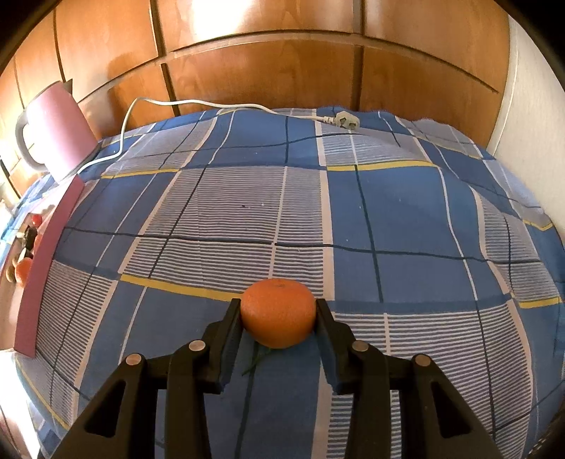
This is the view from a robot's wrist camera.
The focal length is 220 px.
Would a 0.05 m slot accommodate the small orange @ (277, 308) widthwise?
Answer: yes
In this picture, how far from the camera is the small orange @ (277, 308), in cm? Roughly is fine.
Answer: ~10 cm
